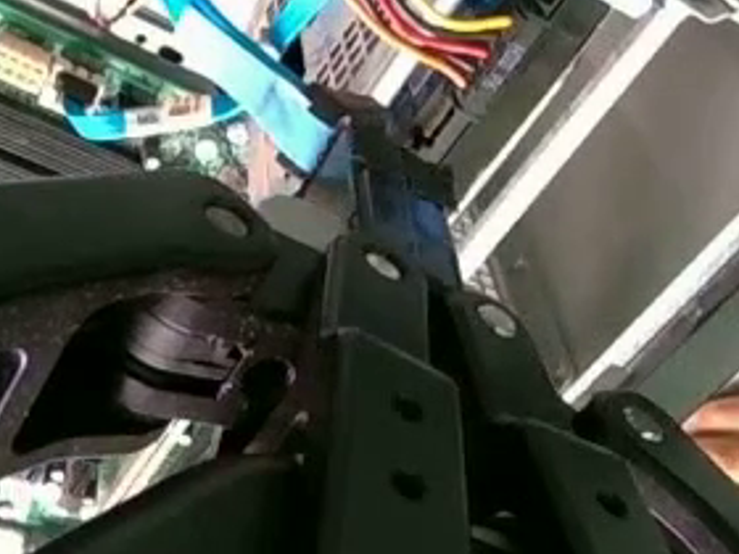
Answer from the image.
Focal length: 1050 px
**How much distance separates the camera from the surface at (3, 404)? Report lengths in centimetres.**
Close to 9.5 centimetres.

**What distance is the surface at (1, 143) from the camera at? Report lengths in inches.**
14.3 inches from the camera.

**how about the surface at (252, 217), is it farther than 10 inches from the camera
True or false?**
false

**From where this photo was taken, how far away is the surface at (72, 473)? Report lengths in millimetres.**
The surface at (72, 473) sits about 474 millimetres away.

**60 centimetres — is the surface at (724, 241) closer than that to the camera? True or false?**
true

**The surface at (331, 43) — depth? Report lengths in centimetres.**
Around 27.3 centimetres.

